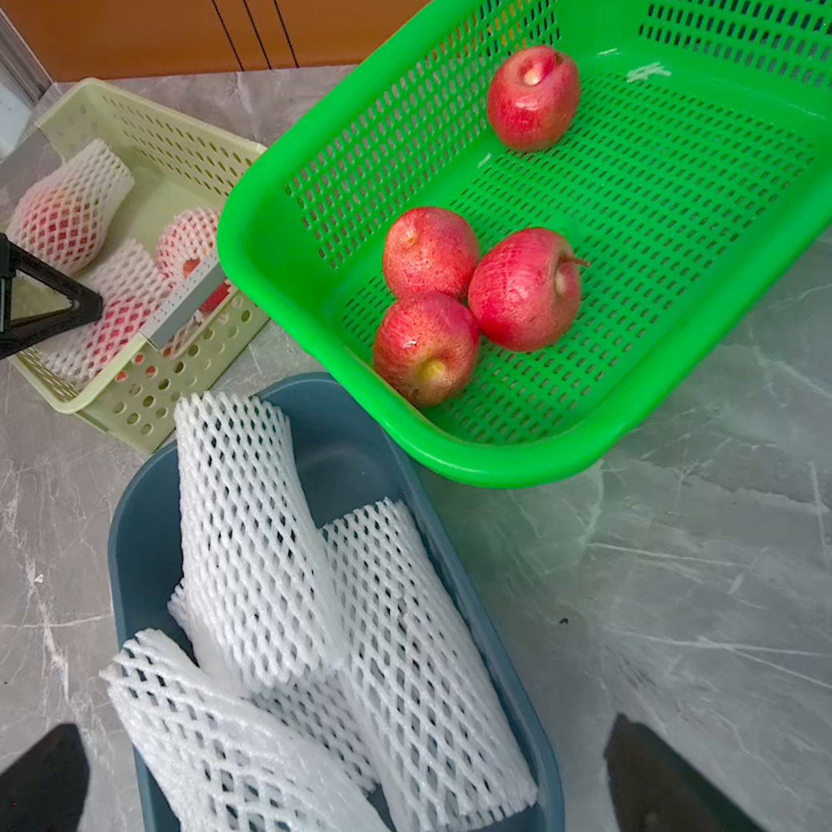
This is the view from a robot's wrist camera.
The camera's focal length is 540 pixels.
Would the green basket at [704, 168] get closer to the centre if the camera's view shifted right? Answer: Yes
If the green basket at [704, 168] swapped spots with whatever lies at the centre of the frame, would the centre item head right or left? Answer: Right
